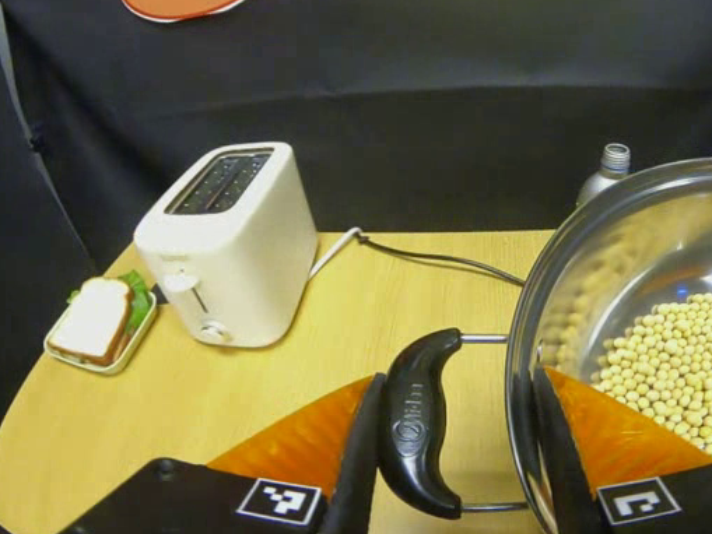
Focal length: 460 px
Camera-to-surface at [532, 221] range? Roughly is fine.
67 cm
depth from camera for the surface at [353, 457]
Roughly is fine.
10 cm
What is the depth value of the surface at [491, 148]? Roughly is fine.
60 cm
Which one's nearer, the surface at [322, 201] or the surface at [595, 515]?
The surface at [595, 515]
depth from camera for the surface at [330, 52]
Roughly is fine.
54 cm
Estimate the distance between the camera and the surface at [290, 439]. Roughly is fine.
11 cm
